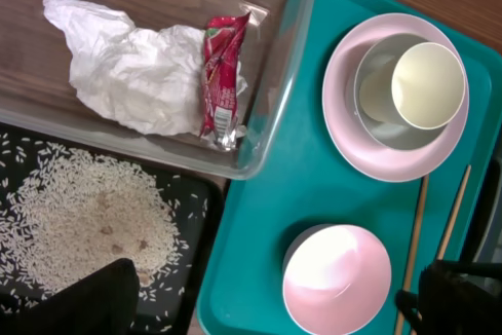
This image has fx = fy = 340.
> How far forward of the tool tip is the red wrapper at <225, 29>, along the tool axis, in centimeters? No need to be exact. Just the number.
27
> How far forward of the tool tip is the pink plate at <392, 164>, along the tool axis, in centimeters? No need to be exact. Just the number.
28
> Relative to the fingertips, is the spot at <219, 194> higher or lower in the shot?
Higher
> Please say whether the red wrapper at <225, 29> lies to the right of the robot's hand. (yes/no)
No
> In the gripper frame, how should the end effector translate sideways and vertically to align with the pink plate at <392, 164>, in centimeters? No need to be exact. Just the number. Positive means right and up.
[13, -11]
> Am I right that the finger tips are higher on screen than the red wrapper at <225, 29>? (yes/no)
No
